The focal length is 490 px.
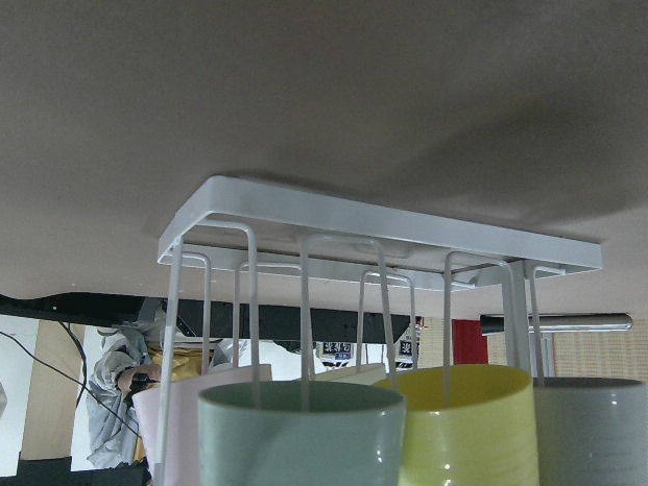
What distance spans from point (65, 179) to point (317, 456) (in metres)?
0.14

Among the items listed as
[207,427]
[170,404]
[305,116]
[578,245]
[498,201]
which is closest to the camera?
[305,116]

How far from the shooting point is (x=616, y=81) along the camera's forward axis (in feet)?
0.38

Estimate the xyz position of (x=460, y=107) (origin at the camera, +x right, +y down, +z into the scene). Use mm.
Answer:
(36, -36, 129)

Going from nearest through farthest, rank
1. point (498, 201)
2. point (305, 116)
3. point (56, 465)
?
1. point (305, 116)
2. point (498, 201)
3. point (56, 465)

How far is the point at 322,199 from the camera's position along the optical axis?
0.651ft

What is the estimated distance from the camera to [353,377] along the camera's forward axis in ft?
0.90

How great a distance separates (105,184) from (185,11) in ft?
0.39

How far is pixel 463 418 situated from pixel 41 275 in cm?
39.2

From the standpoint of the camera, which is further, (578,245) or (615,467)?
(578,245)

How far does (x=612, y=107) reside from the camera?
0.13 meters

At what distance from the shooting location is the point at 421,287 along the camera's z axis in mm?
376

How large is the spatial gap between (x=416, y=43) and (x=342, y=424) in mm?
106

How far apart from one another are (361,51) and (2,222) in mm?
239

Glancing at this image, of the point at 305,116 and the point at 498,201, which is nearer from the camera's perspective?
the point at 305,116

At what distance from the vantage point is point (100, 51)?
10.9 cm

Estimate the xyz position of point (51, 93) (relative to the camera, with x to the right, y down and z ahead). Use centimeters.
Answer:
(-7.1, -3.9, 12.7)

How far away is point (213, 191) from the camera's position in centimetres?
18.0

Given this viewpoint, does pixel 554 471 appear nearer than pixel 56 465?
Yes

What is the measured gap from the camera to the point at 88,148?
0.16 meters

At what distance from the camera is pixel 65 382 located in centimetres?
105.7

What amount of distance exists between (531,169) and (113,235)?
0.738 feet

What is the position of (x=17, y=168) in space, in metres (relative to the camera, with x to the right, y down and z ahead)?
(-0.114, -0.028, 0.180)
